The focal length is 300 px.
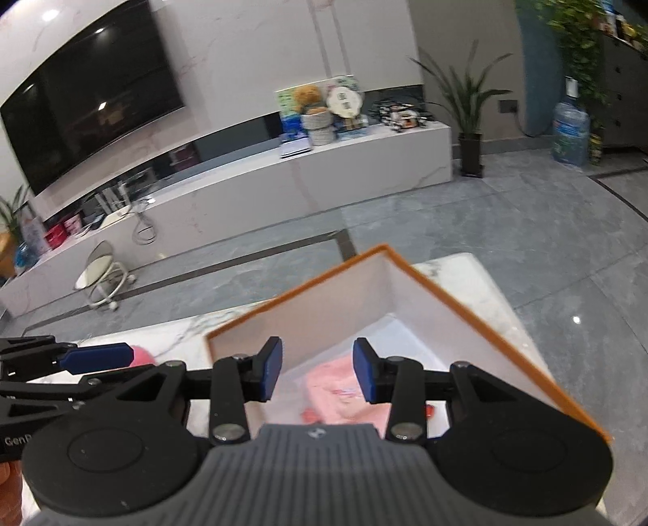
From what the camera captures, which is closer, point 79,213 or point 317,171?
point 317,171

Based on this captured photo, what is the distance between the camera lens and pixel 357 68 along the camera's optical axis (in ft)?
4.158

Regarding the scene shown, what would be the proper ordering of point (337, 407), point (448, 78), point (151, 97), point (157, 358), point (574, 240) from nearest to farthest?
point (337, 407) < point (157, 358) < point (574, 240) < point (151, 97) < point (448, 78)

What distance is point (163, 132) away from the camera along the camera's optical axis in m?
1.342

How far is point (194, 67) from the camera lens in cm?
115.5

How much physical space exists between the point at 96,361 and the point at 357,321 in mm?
288

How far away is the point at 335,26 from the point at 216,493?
1.647m

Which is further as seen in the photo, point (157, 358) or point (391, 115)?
point (391, 115)

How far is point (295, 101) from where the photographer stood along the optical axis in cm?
129.5

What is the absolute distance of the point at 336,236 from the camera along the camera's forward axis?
4.261ft

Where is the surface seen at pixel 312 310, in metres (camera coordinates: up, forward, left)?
(-0.039, 0.324, 0.007)

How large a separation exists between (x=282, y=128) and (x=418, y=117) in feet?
2.282

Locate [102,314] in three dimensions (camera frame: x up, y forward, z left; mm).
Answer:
(-213, 1304, 1143)

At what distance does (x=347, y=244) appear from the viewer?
1.231 metres

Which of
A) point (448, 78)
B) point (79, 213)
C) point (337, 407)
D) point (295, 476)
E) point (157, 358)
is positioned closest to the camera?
point (295, 476)

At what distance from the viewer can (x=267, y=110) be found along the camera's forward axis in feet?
4.483

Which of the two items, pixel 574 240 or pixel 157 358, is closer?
pixel 157 358

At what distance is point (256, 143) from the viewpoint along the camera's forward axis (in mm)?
1495

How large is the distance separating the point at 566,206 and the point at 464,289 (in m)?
1.260

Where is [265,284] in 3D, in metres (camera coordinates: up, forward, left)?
(-0.041, 1.165, 0.204)

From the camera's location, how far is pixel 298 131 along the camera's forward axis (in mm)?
1439

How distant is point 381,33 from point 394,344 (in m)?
1.533

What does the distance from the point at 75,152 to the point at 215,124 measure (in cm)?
84.1
